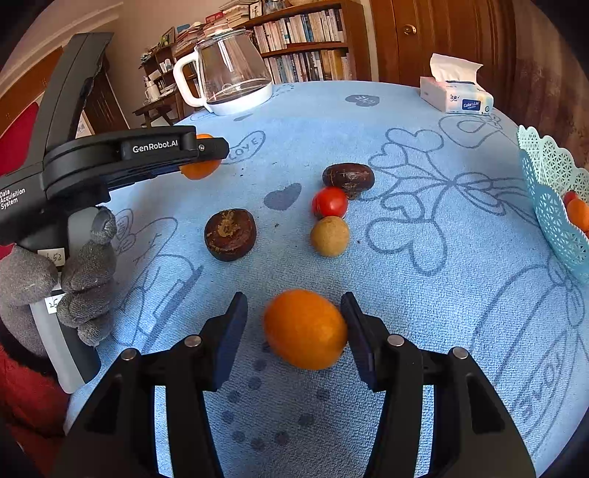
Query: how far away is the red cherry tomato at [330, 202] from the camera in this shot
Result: about 156 millimetres
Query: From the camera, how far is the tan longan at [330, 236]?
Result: about 138 millimetres
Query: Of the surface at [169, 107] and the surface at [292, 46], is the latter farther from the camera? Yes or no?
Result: no
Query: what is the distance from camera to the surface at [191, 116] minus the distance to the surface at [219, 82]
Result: about 79 millimetres
